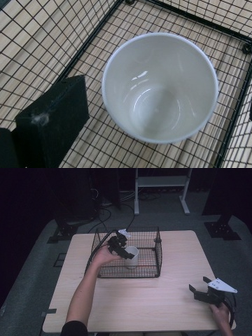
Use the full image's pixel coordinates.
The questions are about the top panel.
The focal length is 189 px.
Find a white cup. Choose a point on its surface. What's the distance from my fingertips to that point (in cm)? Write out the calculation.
Where the fingertips would meet: pixel (168, 83), depth: about 11.4 cm
White cup: pixel (160, 87), depth: about 20.9 cm
Forward = object depth - fingertip depth = 20.9 - 11.4 = 9.5 cm
Right of the fingertips: about -0.1 cm
Down from the fingertips: about 1.0 cm
Straight-line distance = sqrt(forward^2 + right^2 + down^2) = sqrt(9.5^2 + (-0.1)^2 + 1.0^2) = 9.6 cm
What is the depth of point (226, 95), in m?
0.225
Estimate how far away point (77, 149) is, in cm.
20.3
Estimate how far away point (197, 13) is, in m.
0.274
